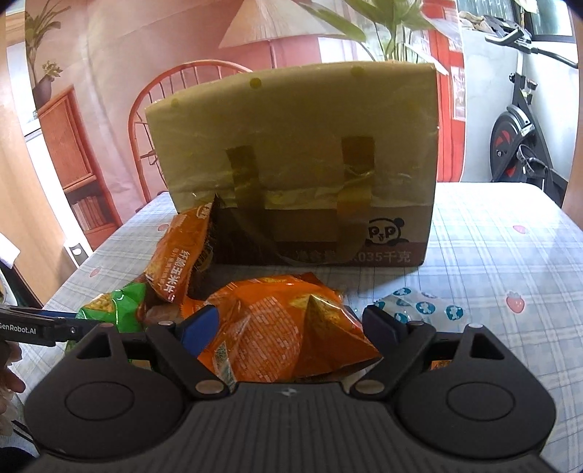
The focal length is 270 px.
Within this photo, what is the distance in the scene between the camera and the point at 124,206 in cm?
69.0

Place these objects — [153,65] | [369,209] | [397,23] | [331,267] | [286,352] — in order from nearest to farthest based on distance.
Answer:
[286,352] → [369,209] → [331,267] → [397,23] → [153,65]

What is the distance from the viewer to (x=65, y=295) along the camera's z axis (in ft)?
1.16

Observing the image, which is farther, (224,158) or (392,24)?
(392,24)

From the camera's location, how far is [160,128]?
9.88 inches

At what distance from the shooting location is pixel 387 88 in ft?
0.60

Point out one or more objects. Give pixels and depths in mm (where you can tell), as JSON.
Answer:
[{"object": "red chair", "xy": [132, 128], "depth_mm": 571}, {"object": "box", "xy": [299, 164], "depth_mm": 244}, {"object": "exercise bike", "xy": [521, 127]}]

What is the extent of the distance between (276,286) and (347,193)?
119 millimetres

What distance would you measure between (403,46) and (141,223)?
0.71 metres

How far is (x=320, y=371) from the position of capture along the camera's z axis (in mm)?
169

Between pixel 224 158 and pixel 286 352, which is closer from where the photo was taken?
pixel 286 352

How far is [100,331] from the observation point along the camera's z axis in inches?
2.84

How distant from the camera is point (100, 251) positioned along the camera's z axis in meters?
0.46

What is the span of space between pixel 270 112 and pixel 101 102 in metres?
0.62

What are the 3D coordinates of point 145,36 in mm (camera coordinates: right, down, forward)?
(-342, -491, 437)

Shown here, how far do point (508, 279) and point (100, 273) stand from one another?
0.60 m

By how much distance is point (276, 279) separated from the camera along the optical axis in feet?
0.64

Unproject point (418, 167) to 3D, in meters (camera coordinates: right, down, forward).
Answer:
(0.116, -0.067, 0.219)
